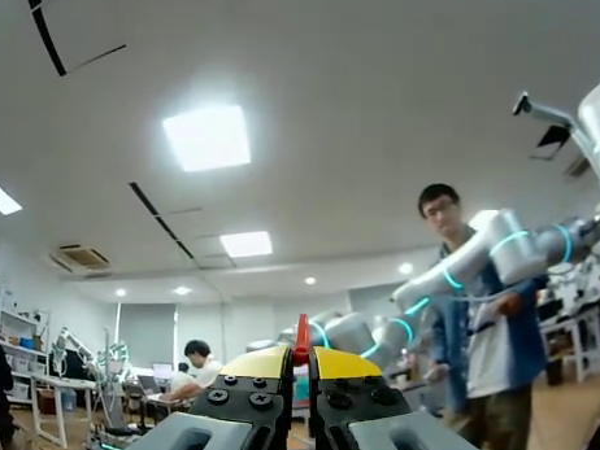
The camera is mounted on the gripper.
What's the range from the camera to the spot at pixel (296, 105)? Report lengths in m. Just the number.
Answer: 1.824
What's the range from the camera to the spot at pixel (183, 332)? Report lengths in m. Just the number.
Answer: 5.003
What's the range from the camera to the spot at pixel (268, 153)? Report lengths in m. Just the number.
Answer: 2.209
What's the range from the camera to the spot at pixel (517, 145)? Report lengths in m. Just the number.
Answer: 2.283
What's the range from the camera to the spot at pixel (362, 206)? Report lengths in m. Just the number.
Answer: 3.083
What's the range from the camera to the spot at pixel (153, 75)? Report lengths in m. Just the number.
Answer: 1.395
